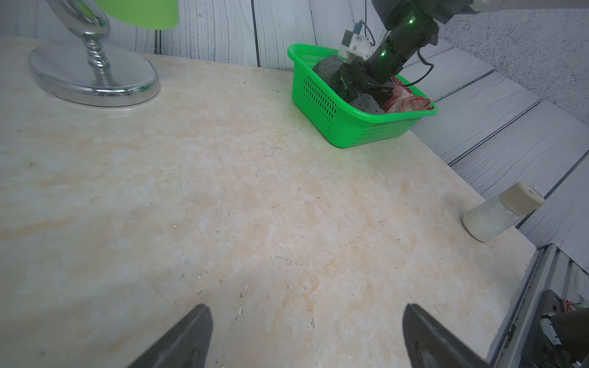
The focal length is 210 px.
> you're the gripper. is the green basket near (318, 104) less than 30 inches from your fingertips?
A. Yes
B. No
A.
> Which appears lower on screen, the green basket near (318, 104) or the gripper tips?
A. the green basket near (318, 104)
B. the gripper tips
B.
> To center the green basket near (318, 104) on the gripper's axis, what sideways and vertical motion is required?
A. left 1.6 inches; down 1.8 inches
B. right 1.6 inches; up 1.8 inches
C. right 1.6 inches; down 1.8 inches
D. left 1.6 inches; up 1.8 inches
B.
